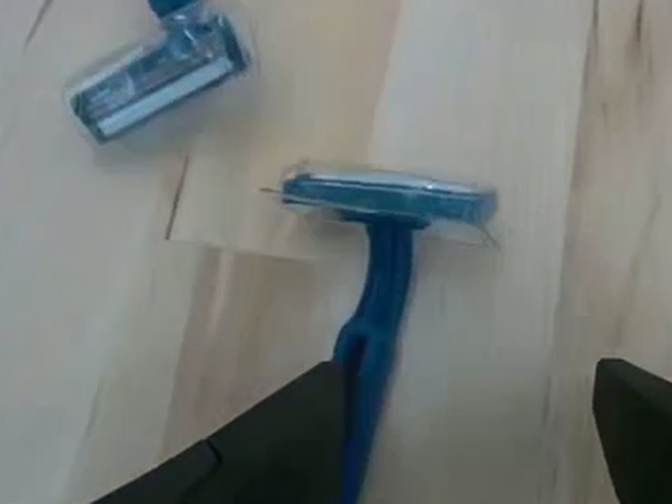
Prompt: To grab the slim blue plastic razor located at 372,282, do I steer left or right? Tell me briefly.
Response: Looks like left.

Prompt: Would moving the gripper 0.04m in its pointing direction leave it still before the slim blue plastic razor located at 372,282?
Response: No.

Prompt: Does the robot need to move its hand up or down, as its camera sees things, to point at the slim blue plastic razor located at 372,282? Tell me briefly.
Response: Direction: up.

